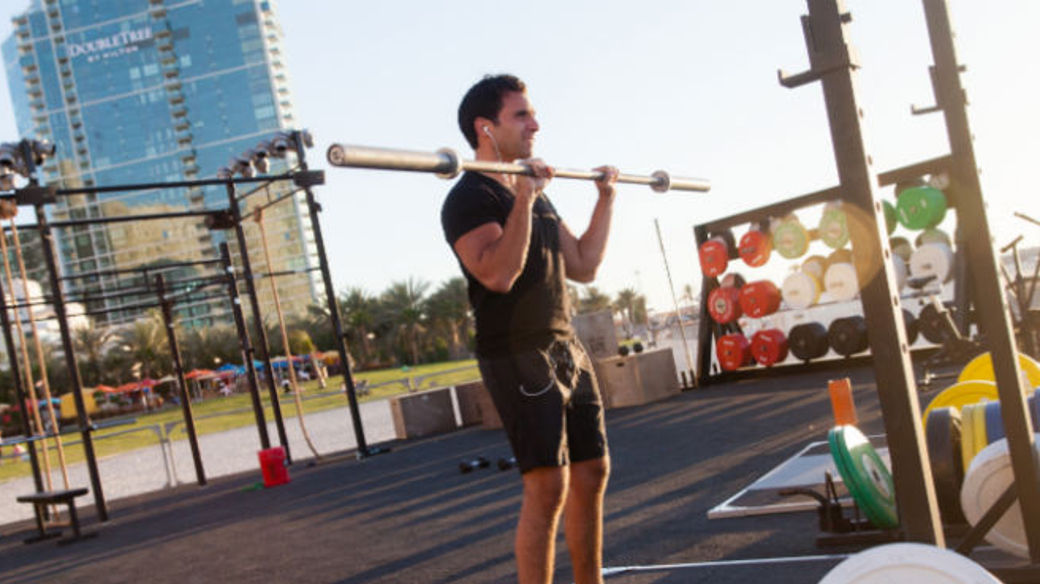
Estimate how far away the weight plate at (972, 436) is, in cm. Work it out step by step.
Edges: (964, 406), (969, 468)
Actual size ≈ 18.9 cm
Size in the image = √((969 - 964)² + (468 - 406)²) = 62 px
Focal length ≈ 960 px
Depth = focal length · actual size / size in the image = 960 · 18.9 / 62 = 292.6 cm
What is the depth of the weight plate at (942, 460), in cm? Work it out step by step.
Edges: (940, 408), (953, 525)
Actual size ≈ 36.7 cm
Size in the image = √((953 - 940)² + (525 - 408)²) = 118 px
Depth = focal length · actual size / size in the image = 960 · 36.7 / 118 = 298.6 cm
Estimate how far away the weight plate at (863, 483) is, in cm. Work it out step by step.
Edges: (838, 425), (895, 527)
Actual size ≈ 36.6 cm
Size in the image = √((895 - 838)² + (527 - 425)²) = 117 px
Depth = focal length · actual size / size in the image = 960 · 36.6 / 117 = 300.3 cm
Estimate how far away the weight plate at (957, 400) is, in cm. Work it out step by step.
Edges: (925, 408), (996, 386)
Actual size ≈ 26.8 cm
Size in the image = √((996 - 925)² + (408 - 386)²) = 74 px
Depth = focal length · actual size / size in the image = 960 · 26.8 / 74 = 347.7 cm
